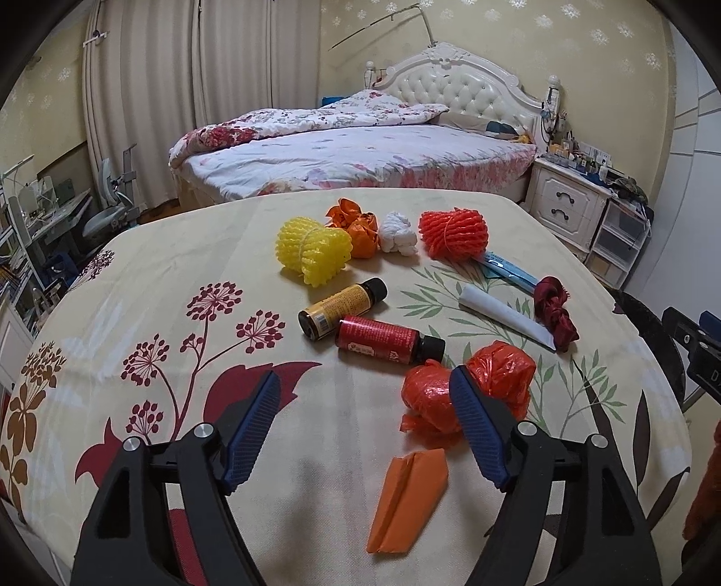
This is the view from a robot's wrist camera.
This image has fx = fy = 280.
Q1. If the photo is revealed on screen with an upward wipe, which of the white nightstand at (569, 204) or the red bottle at (391, 342) shows up first?
A1. The red bottle.

Q2. From which side of the photo should a sideways-moving cover start so that the white nightstand at (569, 204) stays visible longer than the red bottle at (391, 342), right or left?
A2. Left.

Q3. Looking from the camera, where would a wedge on the white nightstand at (569, 204) stop it from drifting sideways into the red bottle at (391, 342), left or right?
A3. Left.

Q4. If both were identical tools, which would look smaller to this wrist camera, the white nightstand at (569, 204) or the red bottle at (391, 342)?
A4. The white nightstand.

Q5. If this photo were rotated 90 degrees counterclockwise, would the white paper roll at (476, 299) end up nearer the top or bottom?
A5. Top.

Q6. If a fog effect that thickens with distance were added to this image, which of the white nightstand at (569, 204) or the black cap at (374, 286) would look more washed out?
A6. The white nightstand.

